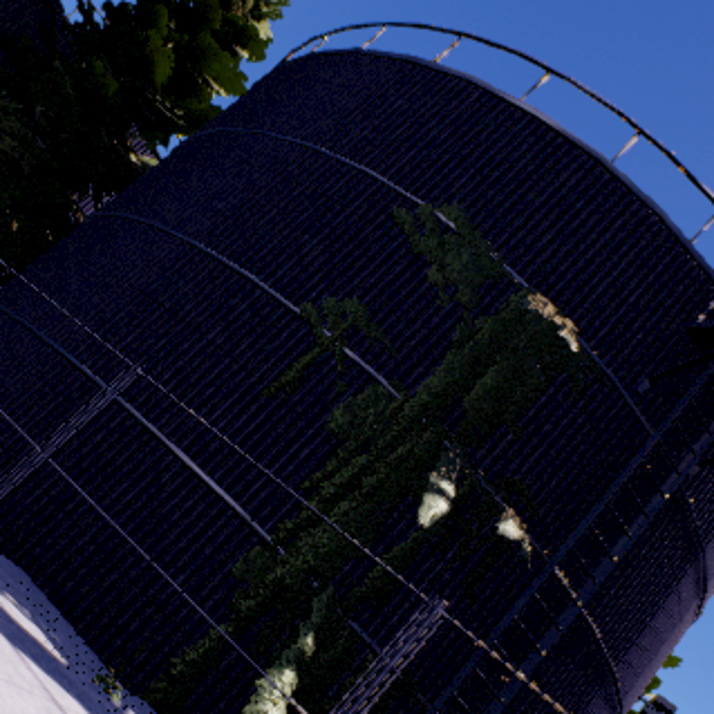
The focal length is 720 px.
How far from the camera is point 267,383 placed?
1139 centimetres

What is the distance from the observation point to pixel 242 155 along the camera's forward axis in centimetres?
1479

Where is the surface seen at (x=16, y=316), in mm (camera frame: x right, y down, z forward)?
(-6459, -750, 13079)

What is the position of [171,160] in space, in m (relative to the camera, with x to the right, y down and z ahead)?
(-4.29, -4.43, 16.52)

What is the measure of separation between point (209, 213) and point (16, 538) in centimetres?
690

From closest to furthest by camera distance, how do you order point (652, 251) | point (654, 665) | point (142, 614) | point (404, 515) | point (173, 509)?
point (142, 614)
point (173, 509)
point (404, 515)
point (652, 251)
point (654, 665)

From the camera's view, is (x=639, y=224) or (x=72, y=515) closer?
(x=72, y=515)

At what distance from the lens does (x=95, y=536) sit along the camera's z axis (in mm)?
10002

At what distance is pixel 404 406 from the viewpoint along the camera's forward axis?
11.5m

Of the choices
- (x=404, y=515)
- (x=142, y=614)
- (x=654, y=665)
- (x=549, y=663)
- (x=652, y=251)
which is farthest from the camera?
(x=654, y=665)

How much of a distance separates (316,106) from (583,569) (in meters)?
10.4

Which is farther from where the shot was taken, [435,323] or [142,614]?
[435,323]

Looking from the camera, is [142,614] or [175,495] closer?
[142,614]

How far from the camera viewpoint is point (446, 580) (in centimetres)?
1110

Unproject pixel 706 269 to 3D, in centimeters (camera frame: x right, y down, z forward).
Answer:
(628, -150, 1412)

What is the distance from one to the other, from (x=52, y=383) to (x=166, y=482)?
2838 millimetres

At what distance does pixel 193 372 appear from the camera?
11455mm

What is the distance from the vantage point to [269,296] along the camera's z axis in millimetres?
12239

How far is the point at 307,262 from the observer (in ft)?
41.4

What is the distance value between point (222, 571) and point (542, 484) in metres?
5.48

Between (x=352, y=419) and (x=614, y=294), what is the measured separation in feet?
17.7

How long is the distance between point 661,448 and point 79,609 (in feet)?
33.5

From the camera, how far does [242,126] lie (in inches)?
625
